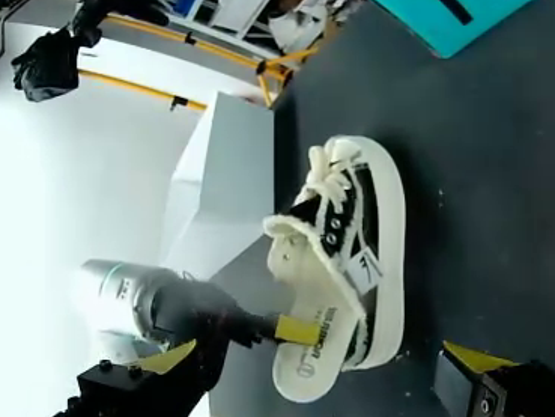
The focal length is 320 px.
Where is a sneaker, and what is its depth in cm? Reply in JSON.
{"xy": [339, 241], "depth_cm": 28.8}
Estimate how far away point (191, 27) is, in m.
1.813
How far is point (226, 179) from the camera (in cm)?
53.0
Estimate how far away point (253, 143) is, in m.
0.603
